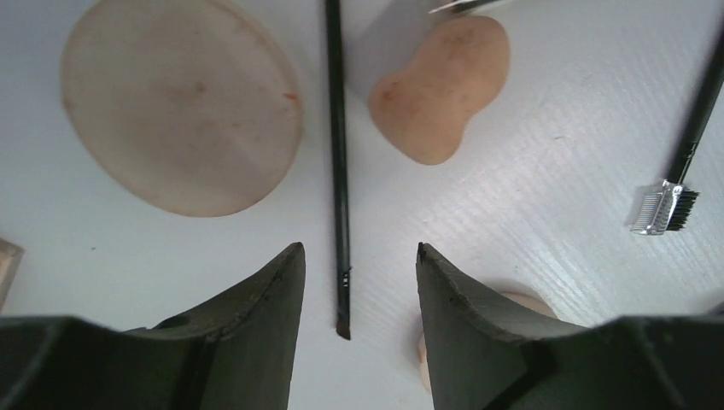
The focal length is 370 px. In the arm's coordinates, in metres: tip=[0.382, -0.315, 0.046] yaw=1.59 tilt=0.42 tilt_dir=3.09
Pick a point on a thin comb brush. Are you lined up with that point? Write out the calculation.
Thin comb brush: at (667, 207)
Going straight down, the gripper lands at: (358, 214)
Gap right in the image ~ 0.151 m
Gap up in the image ~ 0.003 m
Image right, in the arm's axes = (cos(yaw), sin(yaw)) = (cos(1.59), sin(1.59)) = (-0.019, 1.000)
Image up, in the arm's axes = (-sin(yaw), cos(yaw)) = (-1.000, -0.019)
Move = gap right * image right + gap up * image up = 0.151 * (-0.019, 1.000) + 0.003 * (-1.000, -0.019) = (-0.006, 0.151) m
Goal = tip + move = (0.382, -0.315) + (-0.006, 0.151) = (0.376, -0.164) m
Distance to move = sqrt((-0.006)**2 + 0.151**2) = 0.151 m
Lined up (within 0.02 m)? 0.151 >= 0.02, so no
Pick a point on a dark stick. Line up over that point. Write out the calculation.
Dark stick: at (335, 49)
Going straight down, the gripper lands at: (358, 214)
Gap right in the image ~ -0.008 m
Gap up in the image ~ 0.074 m
Image right, in the arm's axes = (cos(yaw), sin(yaw)) = (cos(1.59), sin(1.59)) = (-0.019, 1.000)
Image up, in the arm's axes = (-sin(yaw), cos(yaw)) = (-1.000, -0.019)
Move = gap right * image right + gap up * image up = -0.008 * (-0.019, 1.000) + 0.074 * (-1.000, -0.019) = (-0.074, -0.009) m
Goal = tip + move = (0.382, -0.315) + (-0.074, -0.009) = (0.308, -0.324) m
Distance to move = sqrt((-0.074)**2 + (-0.009)**2) = 0.075 m
Lined up already (within 0.02 m)? 0.075 >= 0.02, so no
